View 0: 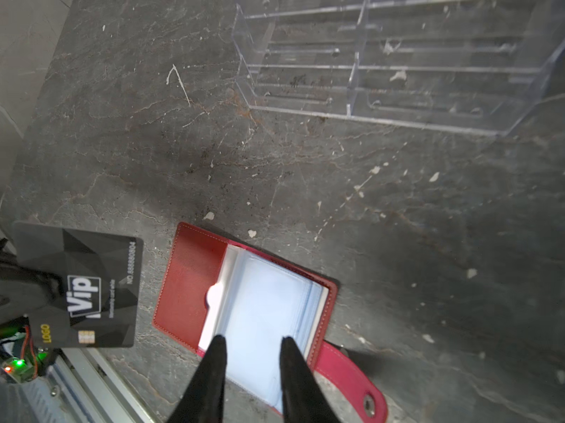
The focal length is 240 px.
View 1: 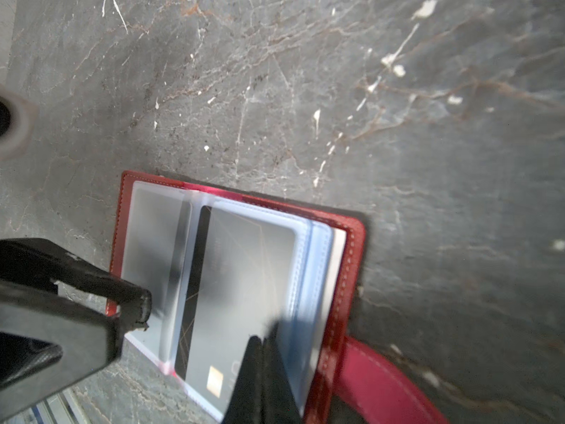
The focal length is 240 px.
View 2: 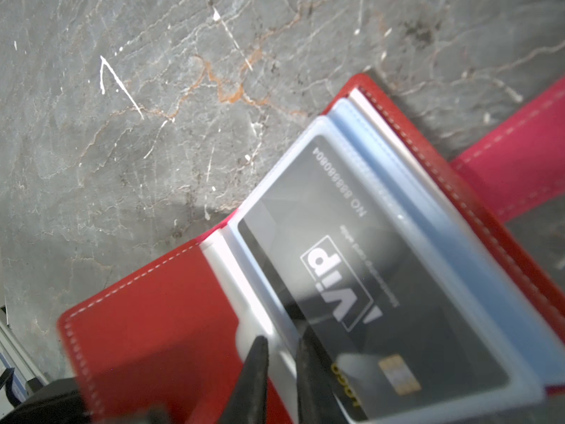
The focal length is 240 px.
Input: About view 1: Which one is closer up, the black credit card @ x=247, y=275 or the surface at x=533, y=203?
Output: the surface at x=533, y=203
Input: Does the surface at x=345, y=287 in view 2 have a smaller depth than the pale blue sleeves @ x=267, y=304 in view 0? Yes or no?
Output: yes
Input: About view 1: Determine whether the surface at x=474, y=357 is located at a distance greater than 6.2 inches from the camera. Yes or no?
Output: no
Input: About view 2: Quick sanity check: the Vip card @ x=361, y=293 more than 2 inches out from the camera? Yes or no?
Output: yes
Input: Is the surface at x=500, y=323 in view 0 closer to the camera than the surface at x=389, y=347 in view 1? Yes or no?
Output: no
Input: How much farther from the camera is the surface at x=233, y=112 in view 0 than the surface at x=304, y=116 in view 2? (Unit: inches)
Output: 5.7 inches
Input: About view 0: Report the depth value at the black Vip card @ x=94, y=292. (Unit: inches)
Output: 4.7 inches
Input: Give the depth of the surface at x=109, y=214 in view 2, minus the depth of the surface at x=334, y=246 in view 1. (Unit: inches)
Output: 3.8 inches
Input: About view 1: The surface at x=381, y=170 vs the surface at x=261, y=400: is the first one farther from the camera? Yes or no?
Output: yes
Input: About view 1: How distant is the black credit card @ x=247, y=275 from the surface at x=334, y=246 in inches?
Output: 1.6 inches
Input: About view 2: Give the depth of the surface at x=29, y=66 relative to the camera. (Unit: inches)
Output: 9.8 inches
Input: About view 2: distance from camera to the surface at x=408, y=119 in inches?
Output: 3.0 inches
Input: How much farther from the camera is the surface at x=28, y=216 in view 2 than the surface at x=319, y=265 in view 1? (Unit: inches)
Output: 7.8 inches
